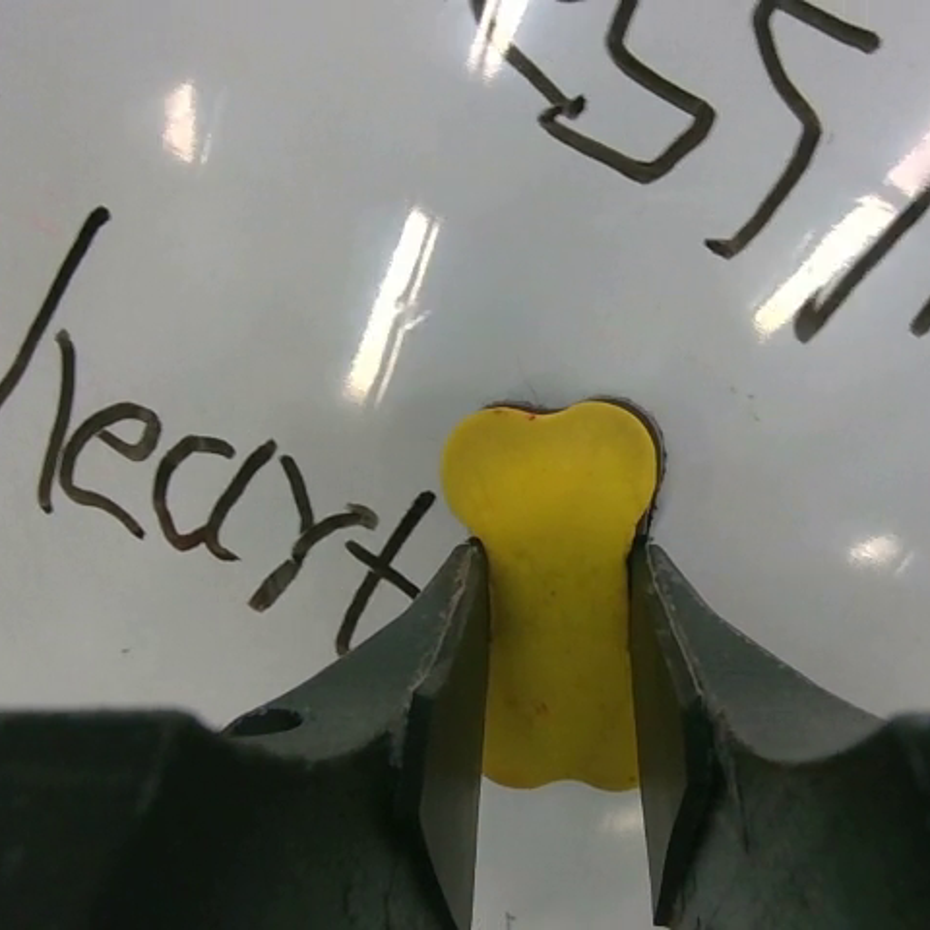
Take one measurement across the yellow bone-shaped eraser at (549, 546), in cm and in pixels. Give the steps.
Real span ≈ 6.5 cm
Endpoints: (549, 413), (549, 781)
Span in the image = 781 - 413 = 368 px
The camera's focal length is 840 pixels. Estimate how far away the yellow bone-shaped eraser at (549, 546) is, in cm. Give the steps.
Distance from the camera = focal length · real span / span in the image = 840 · 6.5 / 368 = 14.8 cm
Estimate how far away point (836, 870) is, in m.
0.05
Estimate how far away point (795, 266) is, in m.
0.14
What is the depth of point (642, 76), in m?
0.14
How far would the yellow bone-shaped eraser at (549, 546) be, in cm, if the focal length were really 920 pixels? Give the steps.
Distance from the camera = focal length · real span / span in the image = 920 · 6.5 / 368 = 16.2 cm
